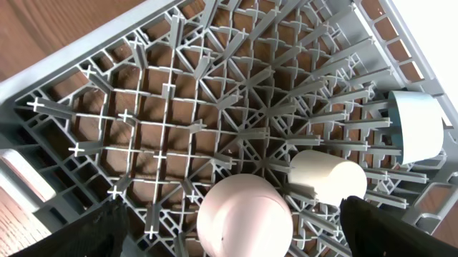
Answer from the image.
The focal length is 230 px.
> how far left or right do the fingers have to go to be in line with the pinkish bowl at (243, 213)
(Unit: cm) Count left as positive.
-1.5
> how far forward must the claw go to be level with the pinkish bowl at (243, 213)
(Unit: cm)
11.7
